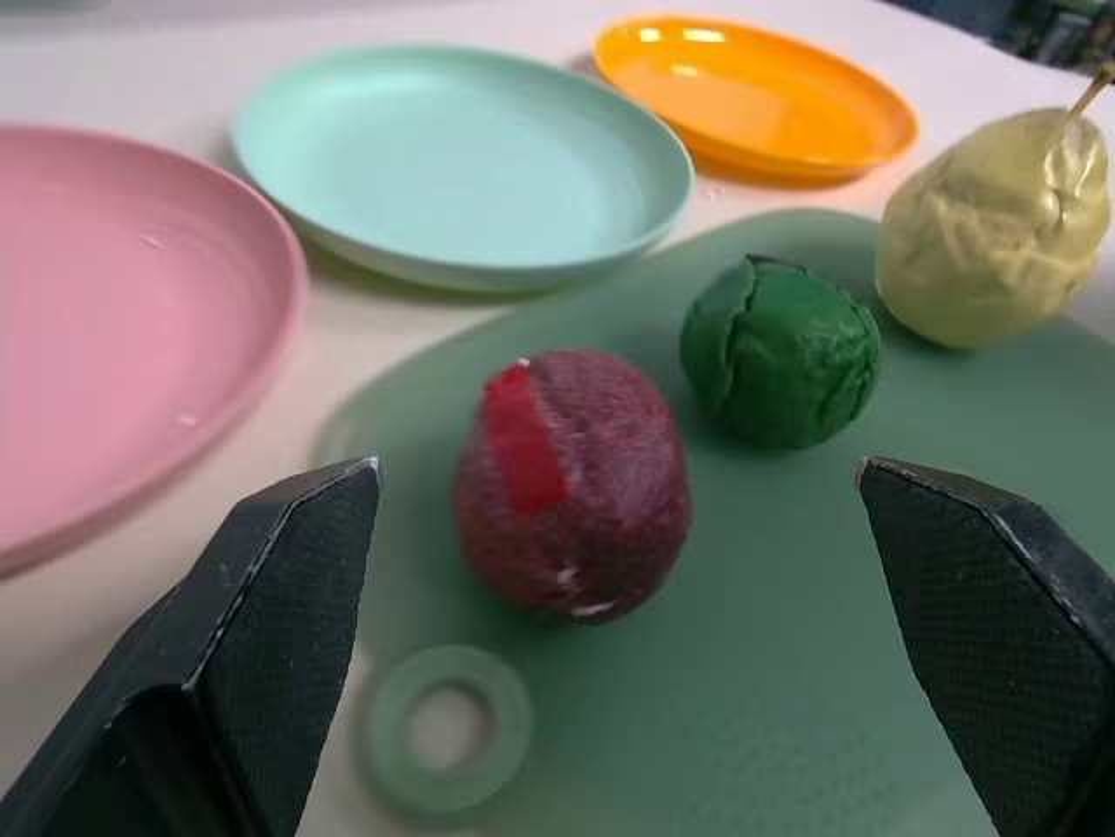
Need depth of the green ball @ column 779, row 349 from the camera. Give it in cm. 18.9 centimeters
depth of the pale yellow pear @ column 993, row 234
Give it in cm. 22.8 centimeters
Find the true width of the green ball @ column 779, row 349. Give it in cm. 5.8 centimeters
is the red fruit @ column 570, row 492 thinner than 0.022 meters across no
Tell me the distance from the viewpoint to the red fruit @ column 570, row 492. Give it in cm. 13.8 centimeters
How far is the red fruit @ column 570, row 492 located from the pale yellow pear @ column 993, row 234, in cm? 18.6 centimeters
